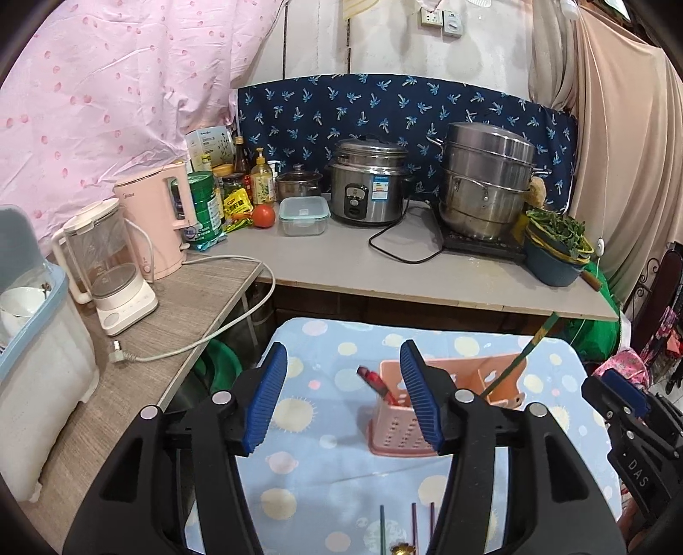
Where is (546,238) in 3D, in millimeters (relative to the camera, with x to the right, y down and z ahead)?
(551, -104, 546)

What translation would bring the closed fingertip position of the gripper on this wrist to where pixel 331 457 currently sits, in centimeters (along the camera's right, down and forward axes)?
(-1.5, 21.0, 16.4)

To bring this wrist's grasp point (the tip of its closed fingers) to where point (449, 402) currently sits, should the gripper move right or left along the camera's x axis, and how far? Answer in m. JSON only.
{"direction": "right", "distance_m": 0.035}

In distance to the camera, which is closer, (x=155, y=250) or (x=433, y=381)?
(x=433, y=381)

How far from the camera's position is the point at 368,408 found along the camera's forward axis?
363 mm

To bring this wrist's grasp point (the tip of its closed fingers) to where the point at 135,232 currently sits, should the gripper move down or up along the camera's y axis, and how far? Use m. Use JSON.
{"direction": "up", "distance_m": 0.127}

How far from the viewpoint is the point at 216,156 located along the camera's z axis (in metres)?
0.873

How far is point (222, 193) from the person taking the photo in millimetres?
821

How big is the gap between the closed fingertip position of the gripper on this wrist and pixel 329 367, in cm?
32.4

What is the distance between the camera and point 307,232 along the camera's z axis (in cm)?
74.5

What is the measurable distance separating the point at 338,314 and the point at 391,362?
47.4 centimetres

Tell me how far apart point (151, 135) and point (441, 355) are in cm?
91.9

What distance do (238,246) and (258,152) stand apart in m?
0.384

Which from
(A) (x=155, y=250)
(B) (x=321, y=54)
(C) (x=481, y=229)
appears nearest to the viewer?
(A) (x=155, y=250)

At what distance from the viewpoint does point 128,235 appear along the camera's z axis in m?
0.406

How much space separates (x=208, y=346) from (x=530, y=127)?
4.498 feet

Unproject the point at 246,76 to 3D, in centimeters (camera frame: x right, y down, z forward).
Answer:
(-42.6, -88.5, 85.2)

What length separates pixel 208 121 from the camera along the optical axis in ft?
2.640

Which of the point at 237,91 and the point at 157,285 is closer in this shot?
the point at 157,285

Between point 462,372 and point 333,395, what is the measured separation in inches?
8.03

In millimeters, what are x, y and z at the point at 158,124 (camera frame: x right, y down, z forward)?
(-553, -460, 543)

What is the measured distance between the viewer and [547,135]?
684 mm

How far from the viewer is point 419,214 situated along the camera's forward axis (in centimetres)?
95.0

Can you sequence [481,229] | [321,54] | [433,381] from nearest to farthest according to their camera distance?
[433,381], [481,229], [321,54]

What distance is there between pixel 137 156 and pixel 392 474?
0.901 m

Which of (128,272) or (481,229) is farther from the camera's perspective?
(481,229)

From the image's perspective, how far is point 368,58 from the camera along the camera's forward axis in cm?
79.8
